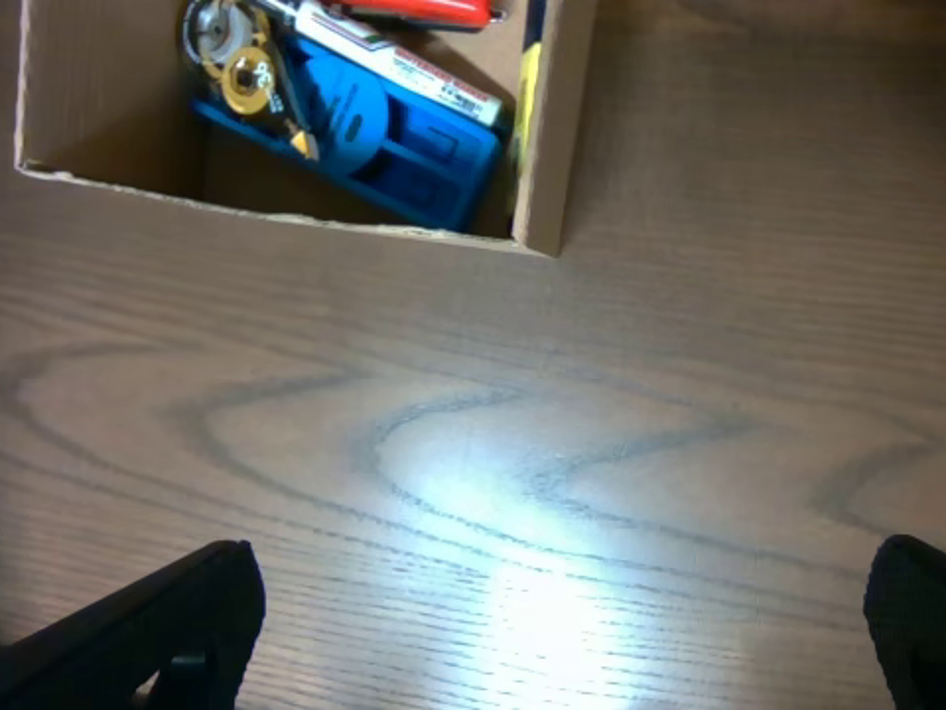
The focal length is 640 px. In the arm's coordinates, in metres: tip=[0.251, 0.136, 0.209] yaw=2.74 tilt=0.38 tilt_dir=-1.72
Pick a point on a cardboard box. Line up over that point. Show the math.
Cardboard box: at (113, 135)
Going straight down, the gripper lands at: (608, 396)
Offset right in the picture ≈ -0.205 m
Offset up in the picture ≈ 0.114 m
Picture right, in the arm's axes = (cos(yaw), sin(yaw)) = (cos(2.74), sin(2.74)) = (-0.920, 0.391)
Picture up, in the arm's axes = (-sin(yaw), cos(yaw)) = (-0.391, -0.920)
Move = offset right · picture right + offset up · picture up = -0.205 · (-0.920, 0.391) + 0.114 · (-0.391, -0.920) = (0.144, -0.185) m
New position = tip + move = (0.251, 0.136) + (0.144, -0.185) = (0.395, -0.049) m
Distance to move = √(0.144² + (-0.185)²) = 0.234 m
Lined up to begin with (within 0.02 m)? 0.234 ≥ 0.02, so no
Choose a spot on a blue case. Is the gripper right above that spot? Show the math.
Blue case: at (410, 154)
Going straight down, the gripper lands at: (608, 396)
Offset right in the picture ≈ -0.089 m
Offset up in the picture ≈ 0.112 m
Picture right, in the arm's axes = (cos(yaw), sin(yaw)) = (cos(2.74), sin(2.74)) = (-0.920, 0.391)
Picture up, in the arm's axes = (-sin(yaw), cos(yaw)) = (-0.391, -0.920)
Move = offset right · picture right + offset up · picture up = -0.089 · (-0.920, 0.391) + 0.112 · (-0.391, -0.920) = (0.038, -0.138) m
New position = tip + move = (0.251, 0.136) + (0.038, -0.138) = (0.289, -0.002) m
Distance to move = √(0.038² + (-0.138)²) = 0.143 m
Lined up (within 0.02 m)? 0.143 ≥ 0.02, so no
